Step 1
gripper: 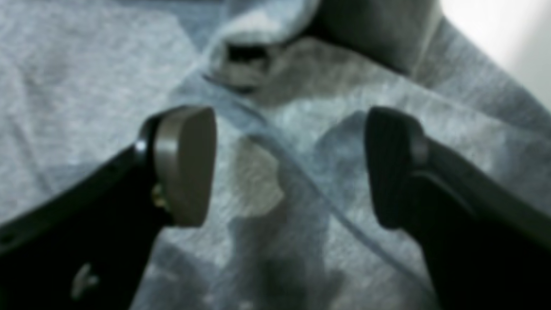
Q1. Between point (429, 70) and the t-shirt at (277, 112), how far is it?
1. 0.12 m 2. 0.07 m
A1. 2

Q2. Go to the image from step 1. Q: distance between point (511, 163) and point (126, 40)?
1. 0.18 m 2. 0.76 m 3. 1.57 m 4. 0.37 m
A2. 1

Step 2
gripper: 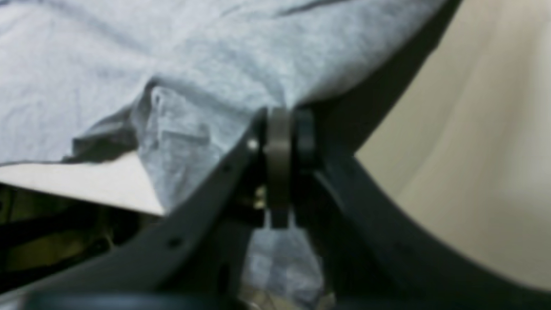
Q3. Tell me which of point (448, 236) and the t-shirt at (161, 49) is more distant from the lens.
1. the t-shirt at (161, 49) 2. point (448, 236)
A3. 1

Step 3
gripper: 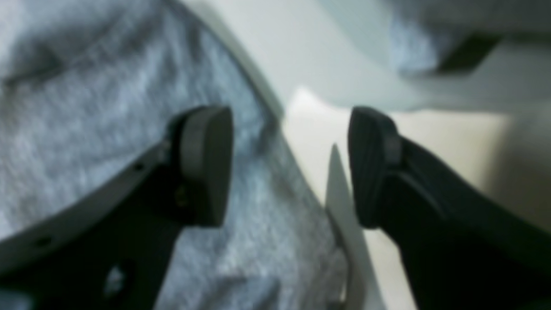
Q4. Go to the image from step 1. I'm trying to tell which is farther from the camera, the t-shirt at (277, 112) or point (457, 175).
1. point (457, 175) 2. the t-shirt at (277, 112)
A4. 2

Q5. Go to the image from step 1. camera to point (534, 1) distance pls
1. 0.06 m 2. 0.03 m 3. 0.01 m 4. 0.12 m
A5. 4

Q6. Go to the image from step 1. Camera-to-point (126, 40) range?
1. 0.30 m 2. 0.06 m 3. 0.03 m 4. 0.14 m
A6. 4

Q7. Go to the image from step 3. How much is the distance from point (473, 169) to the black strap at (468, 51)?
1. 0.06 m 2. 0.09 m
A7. 1

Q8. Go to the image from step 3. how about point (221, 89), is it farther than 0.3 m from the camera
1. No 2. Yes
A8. 1

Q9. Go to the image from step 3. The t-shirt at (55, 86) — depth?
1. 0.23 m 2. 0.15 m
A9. 2

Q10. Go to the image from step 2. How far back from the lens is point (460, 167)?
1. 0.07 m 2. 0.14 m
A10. 2

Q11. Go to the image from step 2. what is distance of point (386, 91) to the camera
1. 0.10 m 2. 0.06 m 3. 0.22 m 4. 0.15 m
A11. 4

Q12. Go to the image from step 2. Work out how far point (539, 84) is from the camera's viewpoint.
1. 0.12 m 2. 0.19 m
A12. 1

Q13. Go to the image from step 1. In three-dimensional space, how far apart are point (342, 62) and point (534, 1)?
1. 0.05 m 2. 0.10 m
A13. 2

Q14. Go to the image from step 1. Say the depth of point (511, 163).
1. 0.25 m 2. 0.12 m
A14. 2

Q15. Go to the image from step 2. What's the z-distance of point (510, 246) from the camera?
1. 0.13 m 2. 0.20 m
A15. 1

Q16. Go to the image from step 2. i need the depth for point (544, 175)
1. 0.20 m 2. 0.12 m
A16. 2

